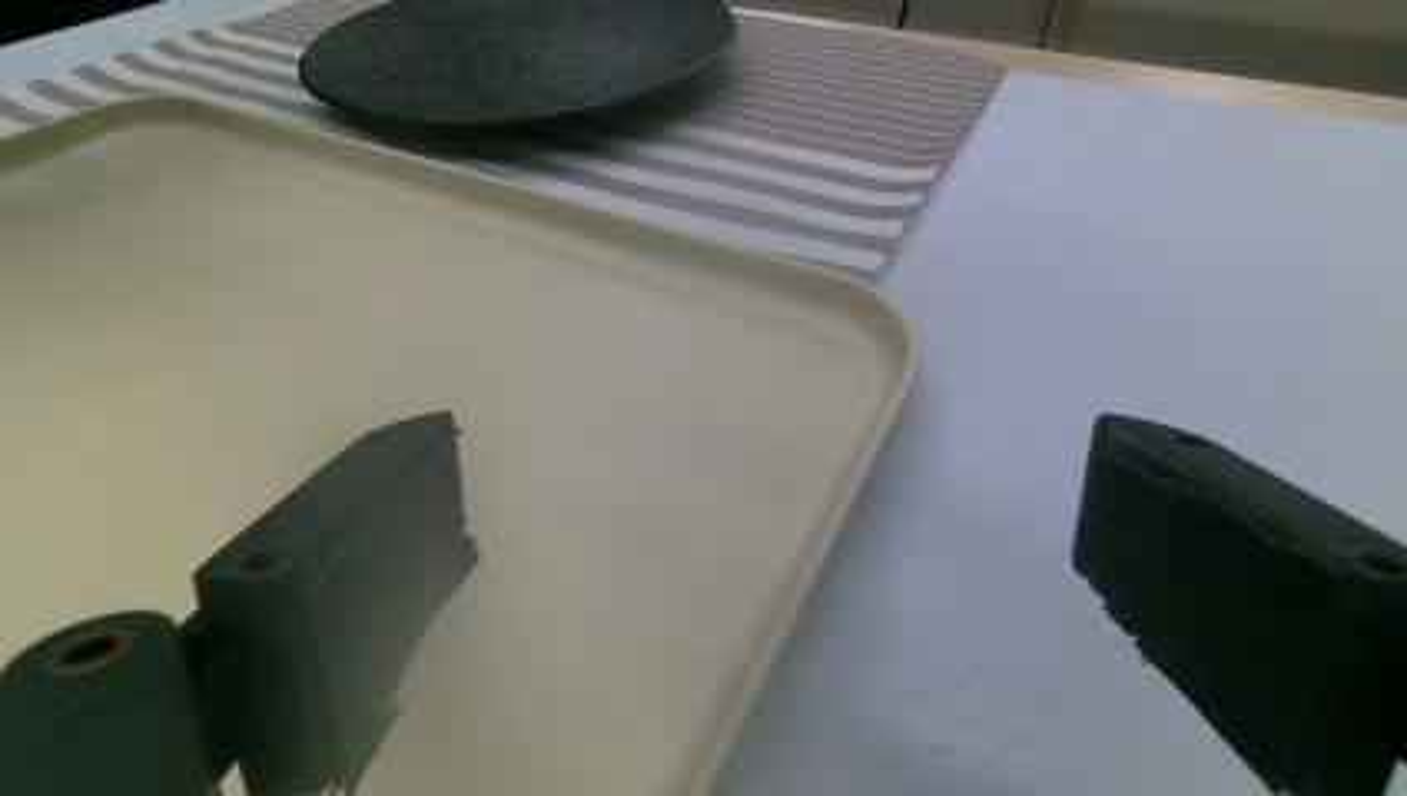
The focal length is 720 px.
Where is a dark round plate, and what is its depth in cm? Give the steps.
Location: (433, 61)
Edges: (300, 63), (715, 63)
Size in pixels = 715 - 300 = 415 px
Real size: about 19.3 cm
Distance = focal length * real size / size in pixels = 720 * 19.3 / 415 = 33.5 cm
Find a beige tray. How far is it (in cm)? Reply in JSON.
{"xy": [280, 286], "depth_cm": 23.3}
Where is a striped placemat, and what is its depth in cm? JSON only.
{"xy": [778, 157], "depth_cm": 29.1}
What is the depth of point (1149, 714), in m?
0.138
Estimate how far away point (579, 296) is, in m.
0.224
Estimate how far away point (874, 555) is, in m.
0.165
